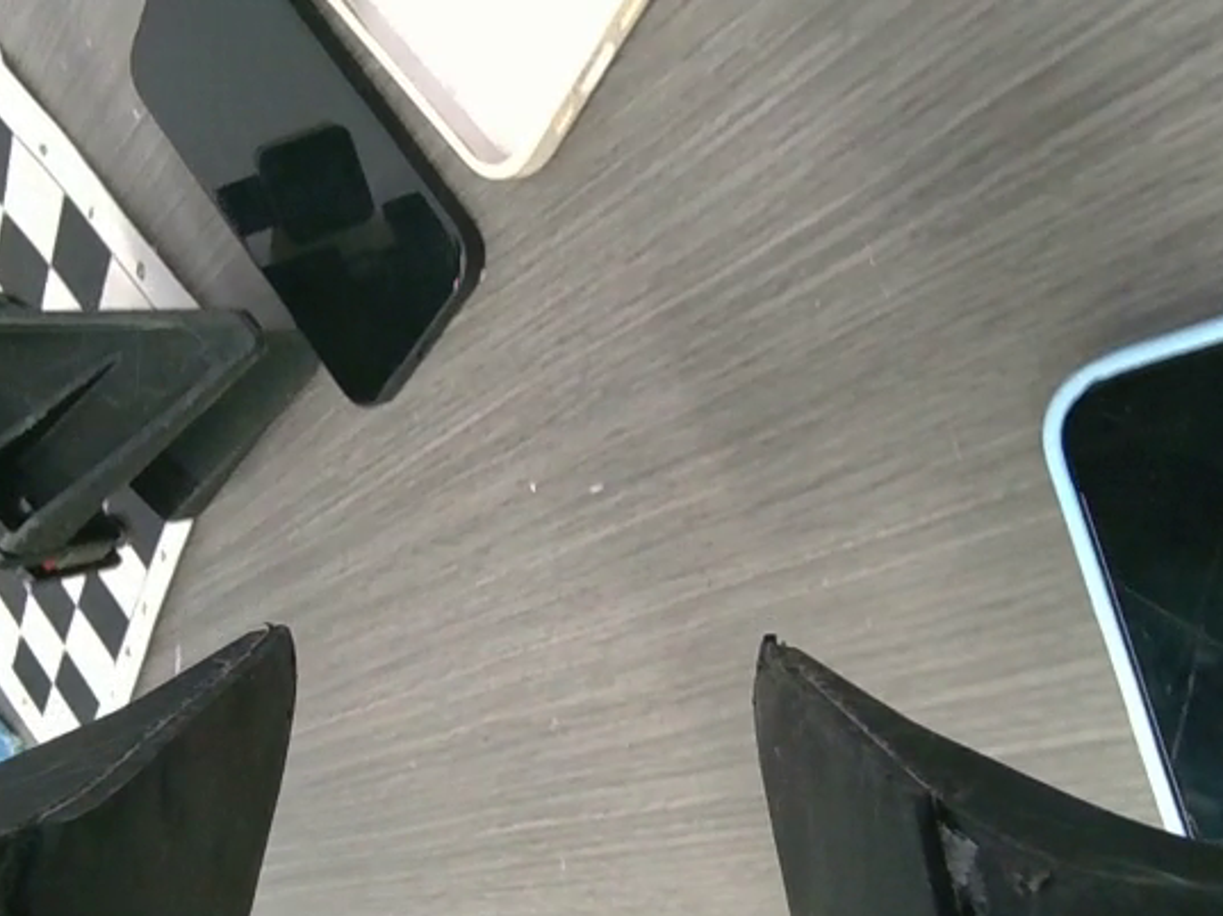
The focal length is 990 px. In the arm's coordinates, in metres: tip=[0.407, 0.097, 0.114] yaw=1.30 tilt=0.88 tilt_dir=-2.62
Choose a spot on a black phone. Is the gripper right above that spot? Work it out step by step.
Black phone: pixel (354, 229)
Where the gripper would land: (814, 525)
Offset right in the picture ≈ -0.141 m
Offset up in the picture ≈ 0.064 m
Picture right, in the arm's axes = (cos(yaw), sin(yaw)) = (cos(1.30), sin(1.30)) = (0.267, 0.964)
Picture up, in the arm's axes = (-sin(yaw), cos(yaw)) = (-0.964, 0.267)
Move = offset right · picture right + offset up · picture up = -0.141 · (0.267, 0.964) + 0.064 · (-0.964, 0.267) = (-0.099, -0.119) m
Target = tip + move = (0.407, 0.097) + (-0.099, -0.119) = (0.308, -0.022) m
Length of the move = √((-0.099)² + (-0.119)²) = 0.155 m
Lined up (within 0.02 m)? 0.155 ≥ 0.02, so no
